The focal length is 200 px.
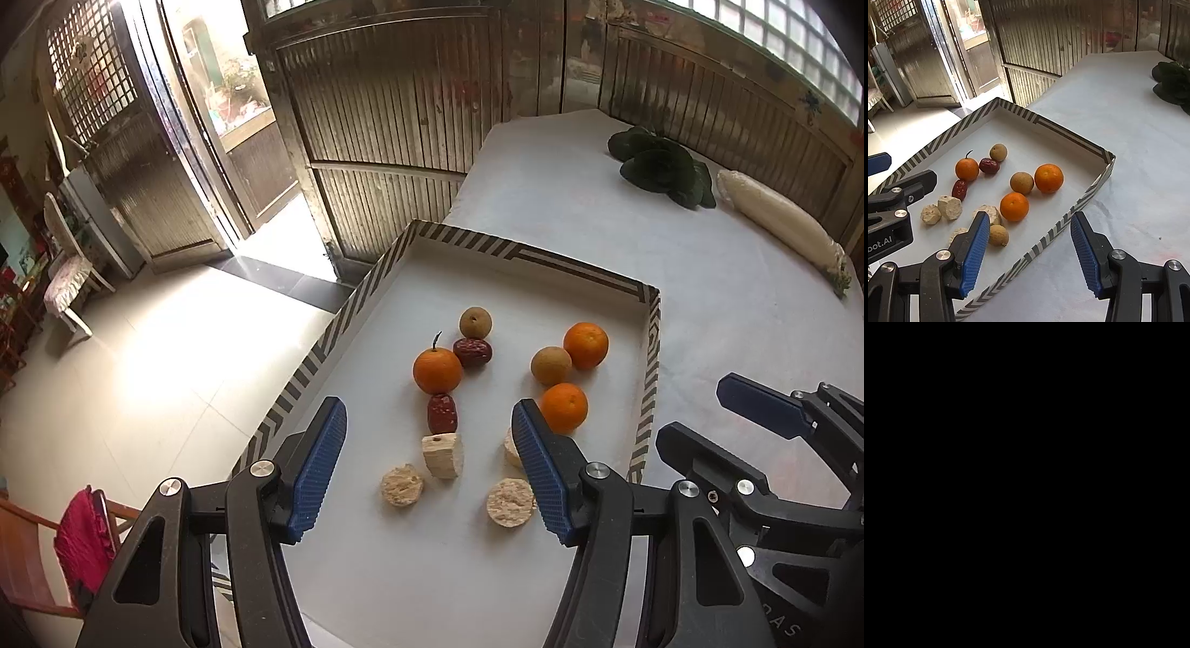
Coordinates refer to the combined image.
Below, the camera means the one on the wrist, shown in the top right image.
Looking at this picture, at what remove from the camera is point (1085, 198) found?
0.19 m

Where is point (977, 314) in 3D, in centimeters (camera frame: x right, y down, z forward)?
(-5.2, 15.6, 15.0)

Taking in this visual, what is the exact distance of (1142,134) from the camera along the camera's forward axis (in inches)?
10.63

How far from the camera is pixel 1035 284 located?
16.8cm

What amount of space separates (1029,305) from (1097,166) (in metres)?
0.18

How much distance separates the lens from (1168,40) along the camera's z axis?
1.279 feet

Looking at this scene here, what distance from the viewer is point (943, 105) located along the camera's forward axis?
198.2 centimetres

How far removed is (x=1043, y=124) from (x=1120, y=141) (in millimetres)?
117

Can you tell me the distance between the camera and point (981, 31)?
163.0 cm

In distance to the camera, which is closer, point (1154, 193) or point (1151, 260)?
point (1151, 260)

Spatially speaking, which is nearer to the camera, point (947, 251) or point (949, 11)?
point (947, 251)

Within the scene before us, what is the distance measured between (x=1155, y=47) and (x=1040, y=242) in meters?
0.62

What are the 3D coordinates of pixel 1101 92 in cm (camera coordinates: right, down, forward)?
(14.4, -13.7, 35.7)

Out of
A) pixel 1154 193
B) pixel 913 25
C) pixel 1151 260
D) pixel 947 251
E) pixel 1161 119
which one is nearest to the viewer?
pixel 947 251

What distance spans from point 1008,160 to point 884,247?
212mm

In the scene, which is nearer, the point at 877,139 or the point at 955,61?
the point at 955,61

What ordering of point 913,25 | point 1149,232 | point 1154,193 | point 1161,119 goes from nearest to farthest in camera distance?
point 1149,232 < point 1154,193 < point 1161,119 < point 913,25

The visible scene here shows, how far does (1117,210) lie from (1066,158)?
97 mm

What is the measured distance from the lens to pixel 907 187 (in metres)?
0.12

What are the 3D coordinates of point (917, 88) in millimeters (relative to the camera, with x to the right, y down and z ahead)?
(-1337, -883, 1989)

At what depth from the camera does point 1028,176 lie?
0.741 ft

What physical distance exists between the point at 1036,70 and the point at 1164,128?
0.79 meters

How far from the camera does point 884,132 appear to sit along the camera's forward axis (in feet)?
6.53
